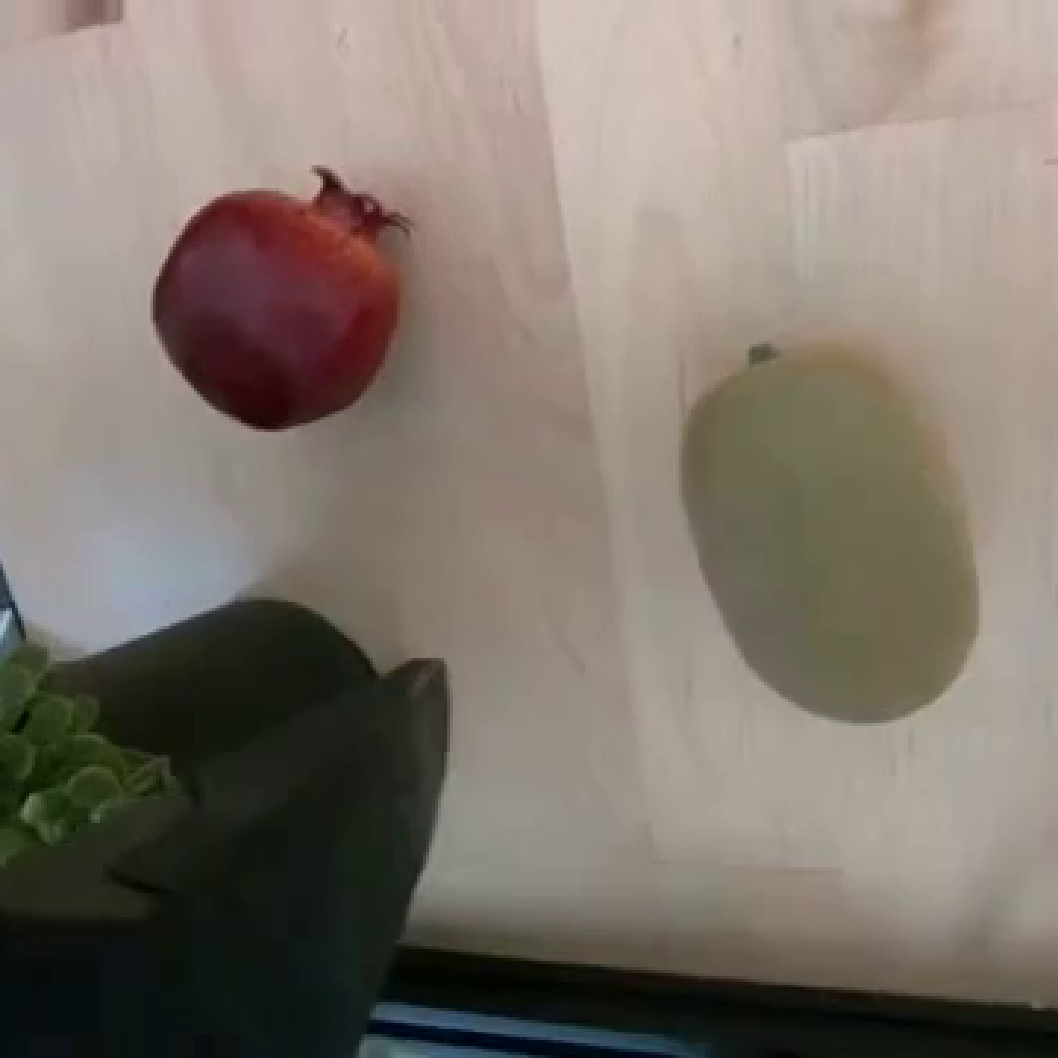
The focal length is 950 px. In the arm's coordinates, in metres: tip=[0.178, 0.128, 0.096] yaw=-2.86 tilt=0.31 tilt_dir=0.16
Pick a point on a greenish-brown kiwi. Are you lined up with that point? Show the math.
Greenish-brown kiwi: at (833, 530)
Spot straight below the gripper: (834, 543)
Offset right in the picture ≈ 0.000 m
Offset up in the picture ≈ 0.002 m
Picture right, in the arm's axes = (cos(yaw), sin(yaw)) = (cos(-2.86), sin(-2.86)) = (-0.961, -0.278)
Picture up, in the arm's axes = (-sin(yaw), cos(yaw)) = (0.278, -0.961)
Move = offset right × picture right + offset up × picture up = 0.000 × (-0.961, -0.278) + 0.002 × (0.278, -0.961) = (0.001, -0.002) m
Goal = tip + move = (0.178, 0.128) + (0.001, -0.002) = (0.179, 0.126) m
Length of the move = √(0.001² + (-0.002)²) = 0.002 m
Lined up (within 0.02 m)? 0.002 < 0.02, so yes
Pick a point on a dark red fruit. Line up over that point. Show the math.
Dark red fruit: at (277, 304)
Spot straight below the gripper: (834, 543)
Offset right in the picture ≈ -0.107 m
Offset up in the picture ≈ 0.035 m
Picture right, in the arm's axes = (cos(yaw), sin(yaw)) = (cos(-2.86), sin(-2.86)) = (-0.961, -0.278)
Picture up, in the arm's axes = (-sin(yaw), cos(yaw)) = (0.278, -0.961)
Move = offset right × picture right + offset up × picture up = -0.107 × (-0.961, -0.278) + 0.035 × (0.278, -0.961) = (0.113, -0.004) m
Goal = tip + move = (0.178, 0.128) + (0.113, -0.004) = (0.291, 0.124) m
Length of the move = √(0.113² + (-0.004)²) = 0.113 m
Lined up before the move (within 0.02 m)? 0.113 ≥ 0.02, so no
